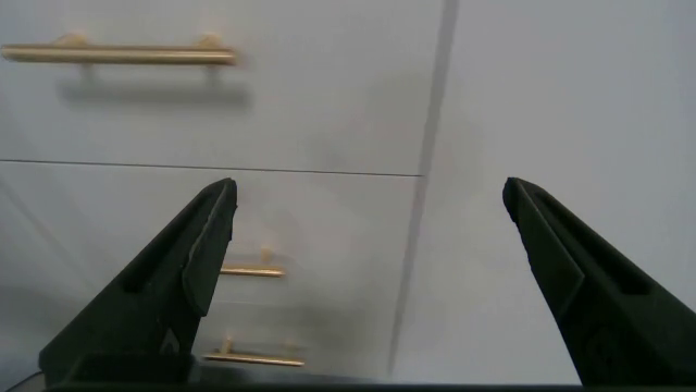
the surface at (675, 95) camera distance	8.6 in.
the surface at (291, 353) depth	20.3 in.
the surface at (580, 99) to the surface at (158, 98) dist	10.9 in.
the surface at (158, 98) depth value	9.4 in.
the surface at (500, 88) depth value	8.7 in.
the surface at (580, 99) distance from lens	8.8 in.
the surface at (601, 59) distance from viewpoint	8.1 in.
